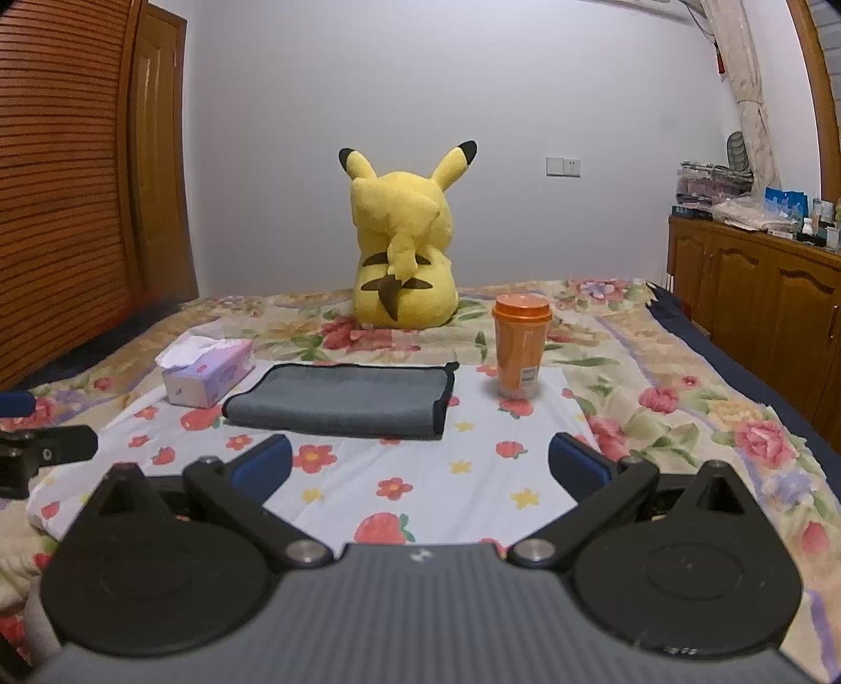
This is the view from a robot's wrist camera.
| camera range to the flowered bed sheet at (649,398) (millimeters) | 550 |
| length estimate for the orange cup (millimeters) | 148 |
| breadth of the orange cup (millimeters) | 67 |
